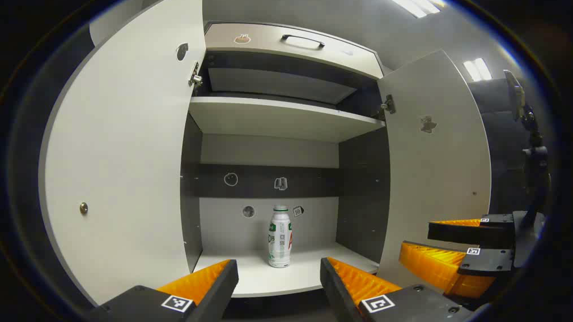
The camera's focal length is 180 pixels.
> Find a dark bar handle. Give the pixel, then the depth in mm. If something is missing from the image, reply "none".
(x=302, y=39), 392 mm
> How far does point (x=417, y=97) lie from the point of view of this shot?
315 mm
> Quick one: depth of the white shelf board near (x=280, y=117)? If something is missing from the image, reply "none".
431 mm
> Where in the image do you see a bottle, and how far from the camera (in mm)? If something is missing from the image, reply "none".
(x=279, y=236), 421 mm
